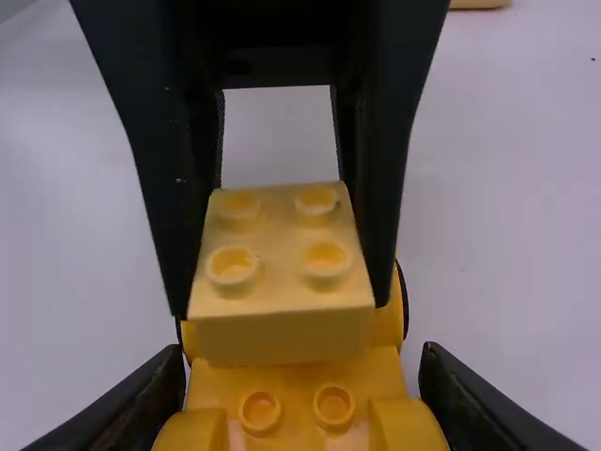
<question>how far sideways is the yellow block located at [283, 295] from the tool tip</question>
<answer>Left by 0.4 centimeters.</answer>
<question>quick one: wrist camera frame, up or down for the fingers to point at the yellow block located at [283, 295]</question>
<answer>Up.</answer>
